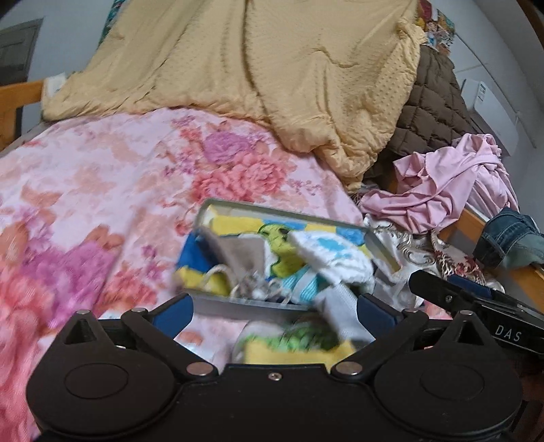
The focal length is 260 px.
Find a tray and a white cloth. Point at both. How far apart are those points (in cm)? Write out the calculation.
Tray: at (375, 241), depth ≈ 50.6 cm
White cloth: at (335, 257), depth ≈ 31.6 cm
Gap across the image ≈ 13.4 cm
Depth gap = 50.6 - 31.6 = 19.0 cm
Total distance = sqrt(gap across the image^2 + depth gap^2) = sqrt(13.4^2 + 19.0^2) = 23.2 cm
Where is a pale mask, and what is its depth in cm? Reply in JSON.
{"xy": [340, 306], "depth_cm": 24.0}
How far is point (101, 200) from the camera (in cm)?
31.4
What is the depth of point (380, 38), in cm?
73.4
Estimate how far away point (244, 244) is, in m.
0.369
